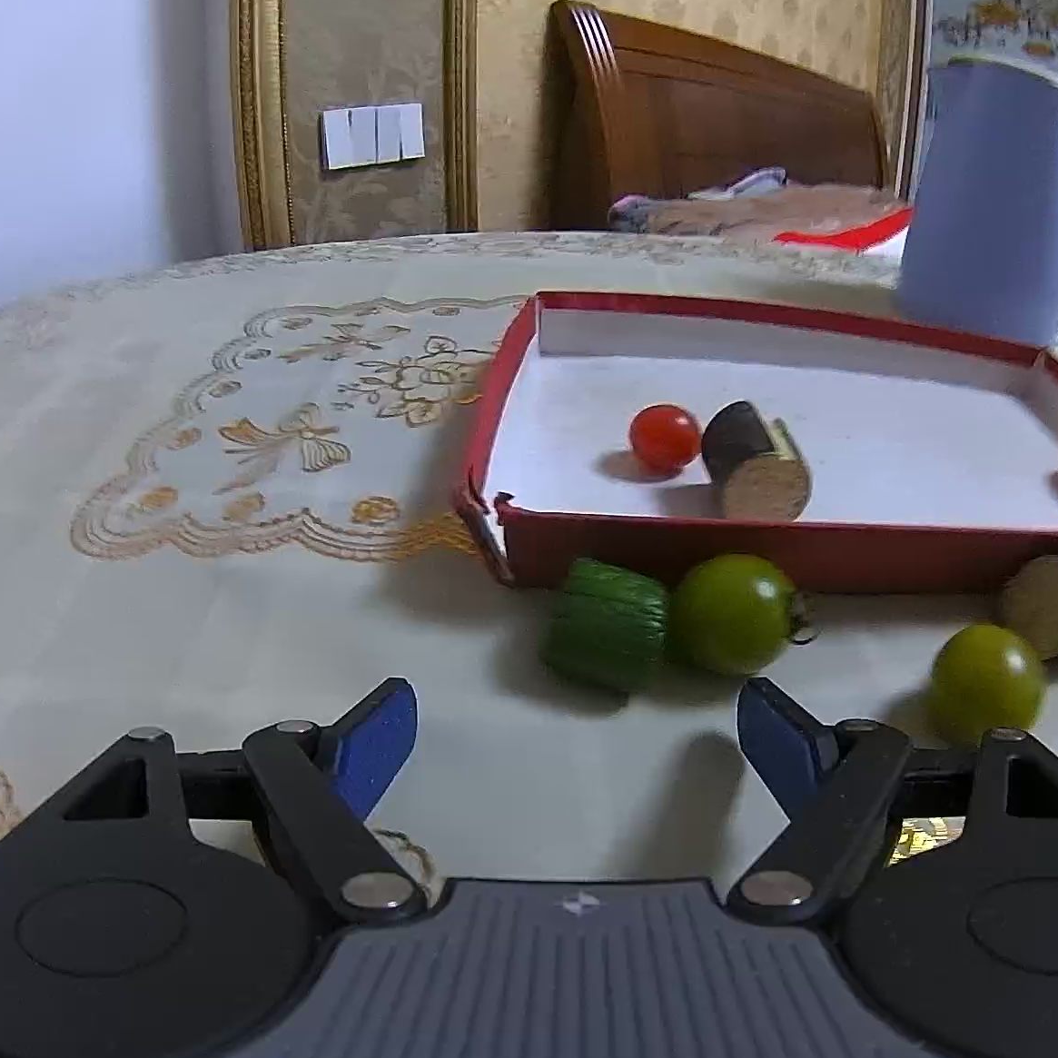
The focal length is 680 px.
Q: Measured side to side, is the green tomato near x=733, y=601 larger than 6 cm? Return a boolean.
A: False
Q: Which one is more in the foreground, the red tomato near x=663, y=432 or the green tomato near x=733, y=601?
A: I'd say the green tomato.
Q: distance from camera to the wooden headboard?
A: 122.9 cm or so.
